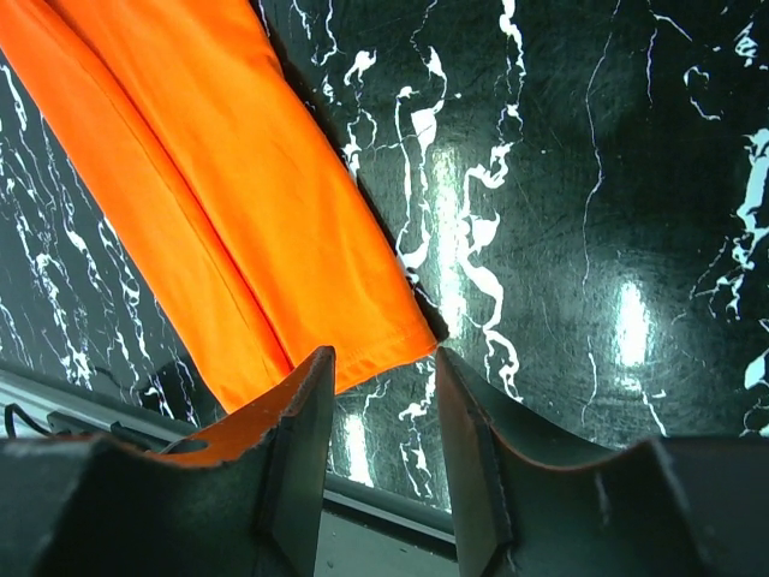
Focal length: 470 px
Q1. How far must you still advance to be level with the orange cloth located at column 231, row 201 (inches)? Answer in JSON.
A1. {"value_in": 6.6}

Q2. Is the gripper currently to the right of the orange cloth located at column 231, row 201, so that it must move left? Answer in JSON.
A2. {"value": true}

